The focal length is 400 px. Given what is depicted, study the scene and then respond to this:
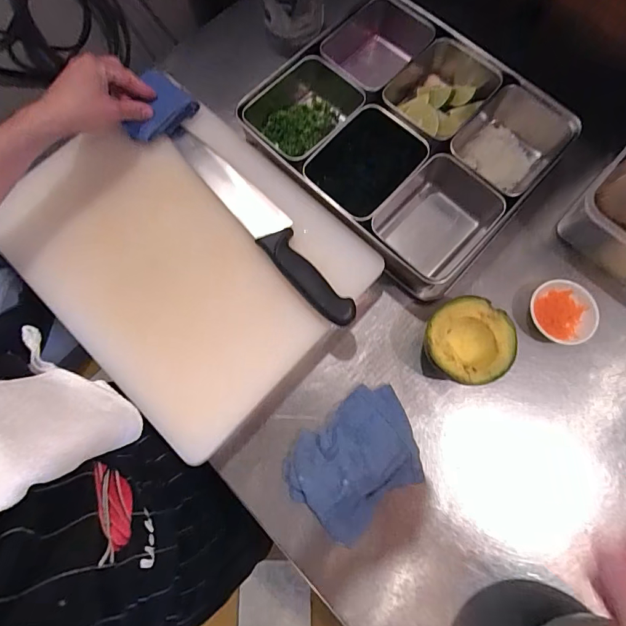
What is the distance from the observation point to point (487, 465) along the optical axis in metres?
0.457

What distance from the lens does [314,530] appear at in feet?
1.448

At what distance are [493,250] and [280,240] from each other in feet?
0.897

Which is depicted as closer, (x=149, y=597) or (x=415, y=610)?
(x=149, y=597)

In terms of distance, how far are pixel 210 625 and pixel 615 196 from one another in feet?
4.507

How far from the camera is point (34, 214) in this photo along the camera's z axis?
1.499ft

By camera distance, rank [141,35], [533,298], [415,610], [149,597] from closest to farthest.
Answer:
[149,597], [415,610], [533,298], [141,35]

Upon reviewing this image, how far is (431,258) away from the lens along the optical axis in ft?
1.593

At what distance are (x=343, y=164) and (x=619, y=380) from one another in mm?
408

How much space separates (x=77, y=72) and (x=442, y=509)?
0.589 m

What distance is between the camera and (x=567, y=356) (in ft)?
1.535

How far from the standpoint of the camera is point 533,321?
0.477 m

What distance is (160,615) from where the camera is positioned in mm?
366

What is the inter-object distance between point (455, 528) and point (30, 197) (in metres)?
0.604

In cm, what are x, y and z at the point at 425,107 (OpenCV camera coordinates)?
(14.5, -26.7, 49.1)

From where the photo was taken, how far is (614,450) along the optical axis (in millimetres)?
453

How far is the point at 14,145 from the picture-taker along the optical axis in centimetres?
37.1

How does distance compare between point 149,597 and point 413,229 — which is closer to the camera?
point 149,597

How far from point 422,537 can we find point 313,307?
26.5 centimetres

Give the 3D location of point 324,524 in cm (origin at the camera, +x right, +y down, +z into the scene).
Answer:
(1.1, 21.8, 43.7)

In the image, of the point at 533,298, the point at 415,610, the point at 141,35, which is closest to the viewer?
the point at 415,610

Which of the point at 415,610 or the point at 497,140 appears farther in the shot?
the point at 497,140

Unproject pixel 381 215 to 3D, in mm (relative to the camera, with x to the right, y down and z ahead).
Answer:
(85, -124, 484)
